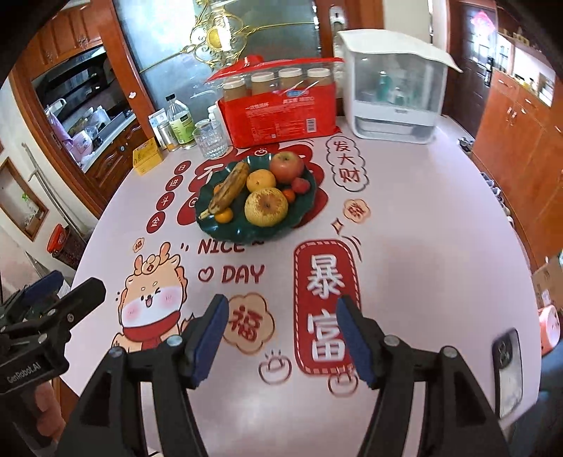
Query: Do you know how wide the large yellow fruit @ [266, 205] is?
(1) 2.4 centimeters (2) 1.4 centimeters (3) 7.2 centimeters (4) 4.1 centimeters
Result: 3
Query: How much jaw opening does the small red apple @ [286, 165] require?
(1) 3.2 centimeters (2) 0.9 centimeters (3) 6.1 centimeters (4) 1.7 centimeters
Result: 3
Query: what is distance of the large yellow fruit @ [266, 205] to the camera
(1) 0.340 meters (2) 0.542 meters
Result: 1
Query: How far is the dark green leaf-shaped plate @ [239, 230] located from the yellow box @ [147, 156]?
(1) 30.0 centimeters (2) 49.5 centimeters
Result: 2
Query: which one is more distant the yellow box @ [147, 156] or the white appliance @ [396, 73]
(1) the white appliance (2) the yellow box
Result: 2
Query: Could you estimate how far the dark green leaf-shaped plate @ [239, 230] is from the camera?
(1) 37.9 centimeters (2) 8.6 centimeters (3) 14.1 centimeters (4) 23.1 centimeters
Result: 1
